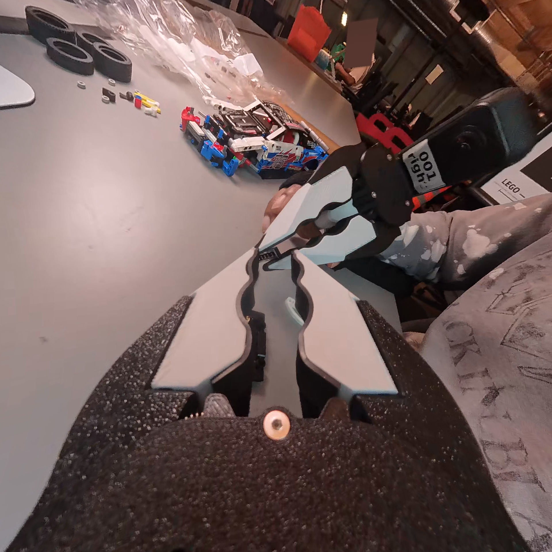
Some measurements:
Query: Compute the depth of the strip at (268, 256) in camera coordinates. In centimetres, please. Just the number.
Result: 16.3
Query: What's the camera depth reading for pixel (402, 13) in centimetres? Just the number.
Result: 430.5
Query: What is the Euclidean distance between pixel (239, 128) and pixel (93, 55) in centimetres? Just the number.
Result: 20.4
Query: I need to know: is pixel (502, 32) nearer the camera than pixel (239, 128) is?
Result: nope
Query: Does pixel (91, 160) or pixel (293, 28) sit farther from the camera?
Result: pixel (293, 28)
